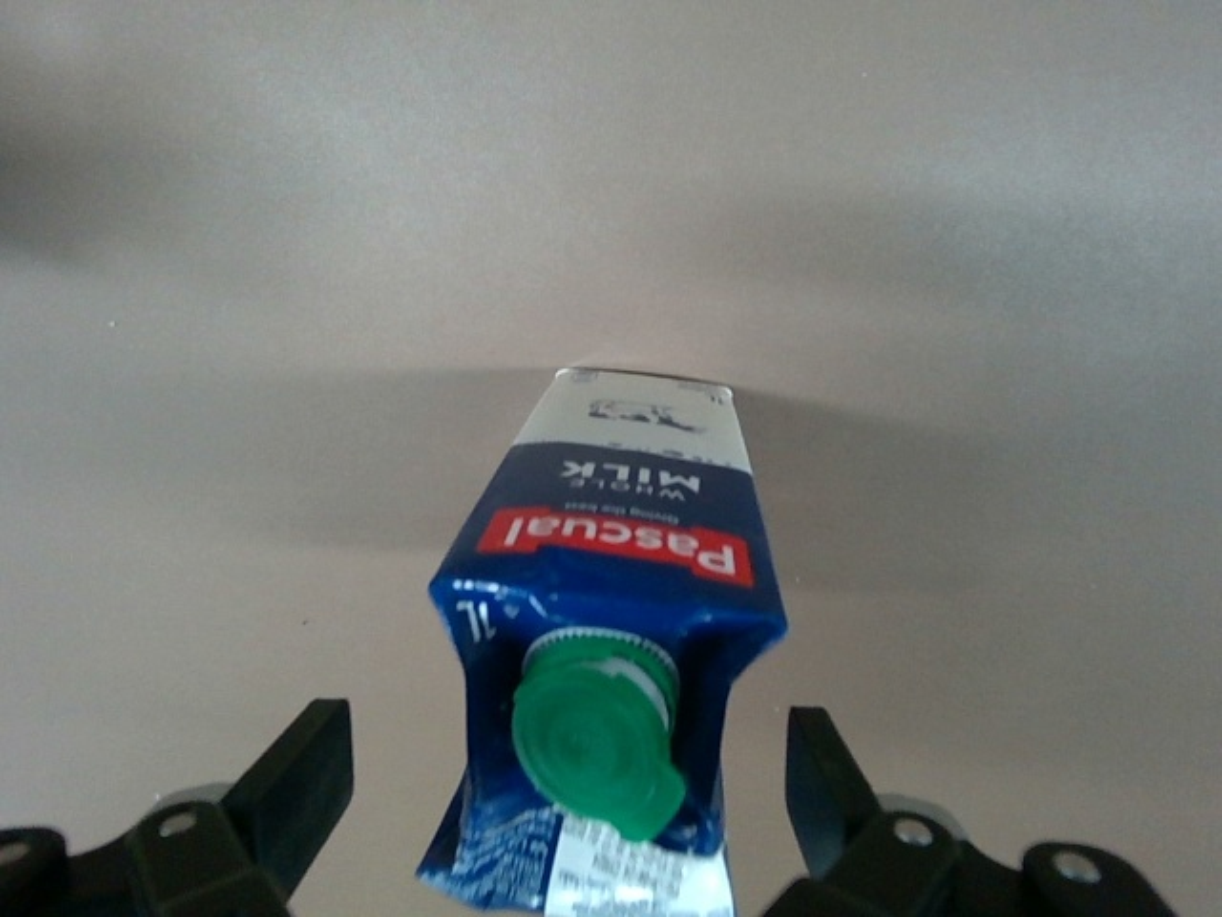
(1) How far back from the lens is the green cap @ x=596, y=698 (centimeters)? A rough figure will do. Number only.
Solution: 13
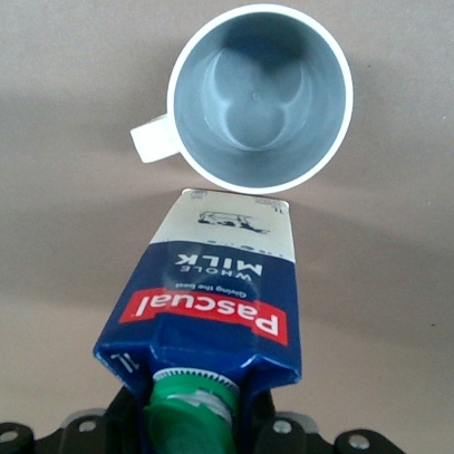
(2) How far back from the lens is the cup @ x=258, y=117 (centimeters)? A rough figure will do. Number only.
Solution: 28
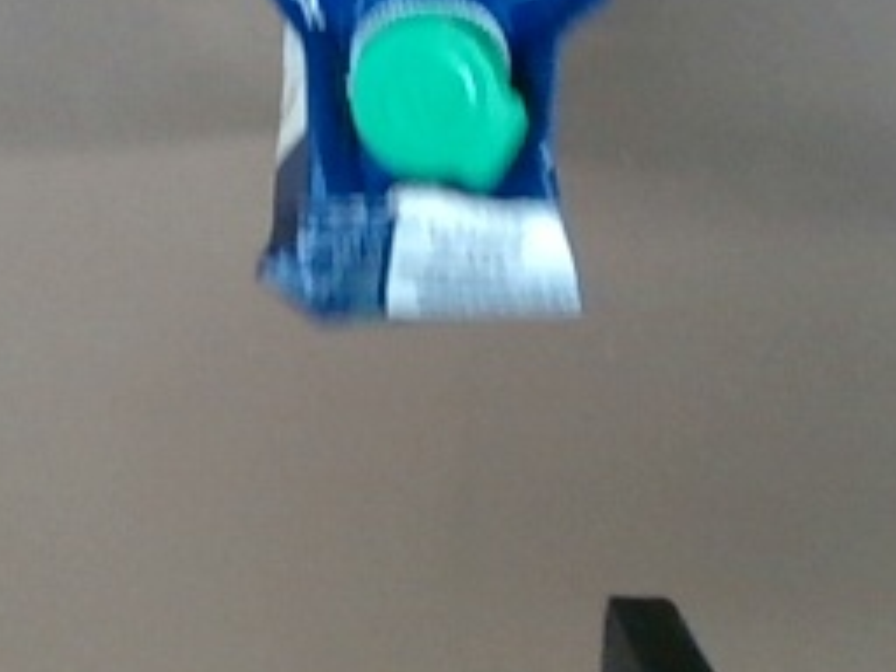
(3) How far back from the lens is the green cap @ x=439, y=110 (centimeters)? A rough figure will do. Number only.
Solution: 26
